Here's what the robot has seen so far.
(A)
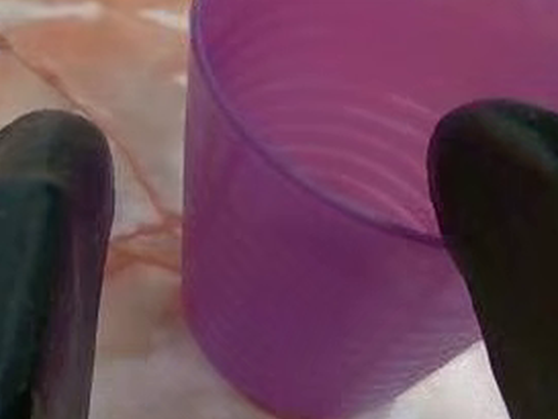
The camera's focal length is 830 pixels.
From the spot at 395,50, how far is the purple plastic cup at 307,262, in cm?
6.0

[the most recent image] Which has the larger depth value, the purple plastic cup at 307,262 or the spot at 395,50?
spot at 395,50

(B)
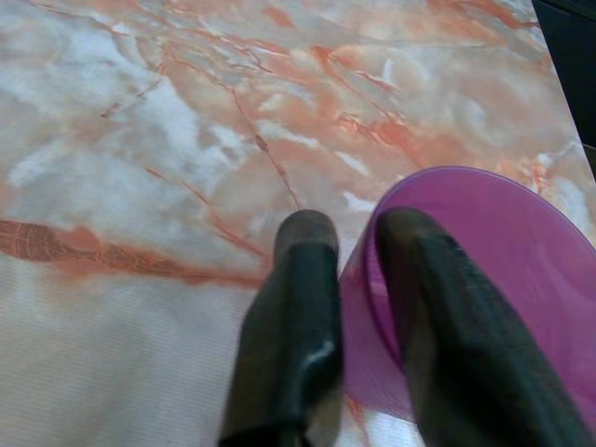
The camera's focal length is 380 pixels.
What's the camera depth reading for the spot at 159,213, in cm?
16.4

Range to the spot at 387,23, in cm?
30.7

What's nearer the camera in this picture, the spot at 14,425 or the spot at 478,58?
spot at 14,425

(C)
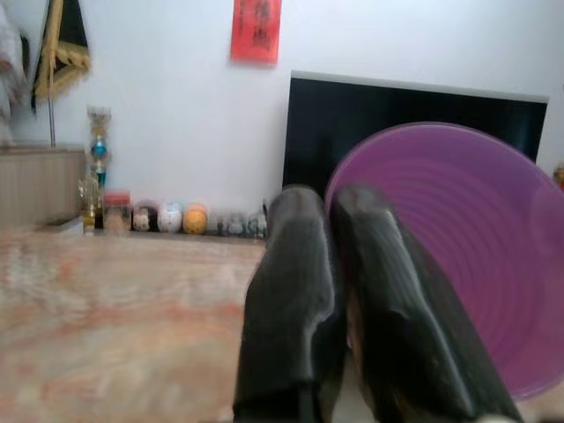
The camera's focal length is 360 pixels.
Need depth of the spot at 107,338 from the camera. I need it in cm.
41.1

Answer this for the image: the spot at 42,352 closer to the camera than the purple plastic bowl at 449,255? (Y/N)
N

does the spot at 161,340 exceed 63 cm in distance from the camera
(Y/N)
N

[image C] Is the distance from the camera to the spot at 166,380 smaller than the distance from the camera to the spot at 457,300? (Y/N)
N

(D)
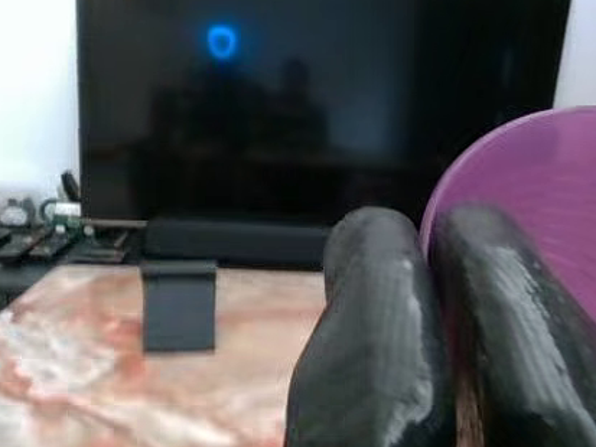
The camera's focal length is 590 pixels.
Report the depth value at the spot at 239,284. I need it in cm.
78.4

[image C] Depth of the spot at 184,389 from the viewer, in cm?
33.8

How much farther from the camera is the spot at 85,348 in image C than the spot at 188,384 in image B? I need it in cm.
25.8

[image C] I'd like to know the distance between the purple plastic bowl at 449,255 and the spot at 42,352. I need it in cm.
42.7

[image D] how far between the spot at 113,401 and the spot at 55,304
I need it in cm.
23.9

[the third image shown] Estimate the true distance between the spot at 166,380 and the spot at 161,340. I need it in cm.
7.3

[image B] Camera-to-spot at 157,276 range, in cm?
14.9

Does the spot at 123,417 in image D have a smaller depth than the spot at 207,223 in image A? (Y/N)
N

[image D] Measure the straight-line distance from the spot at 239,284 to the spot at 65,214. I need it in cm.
51.2

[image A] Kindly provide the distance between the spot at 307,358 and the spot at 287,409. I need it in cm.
2.7

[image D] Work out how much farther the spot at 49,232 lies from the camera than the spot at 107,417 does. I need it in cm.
61.6

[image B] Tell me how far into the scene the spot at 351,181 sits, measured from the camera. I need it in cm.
20.5

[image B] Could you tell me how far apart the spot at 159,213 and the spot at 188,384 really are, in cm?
7.2

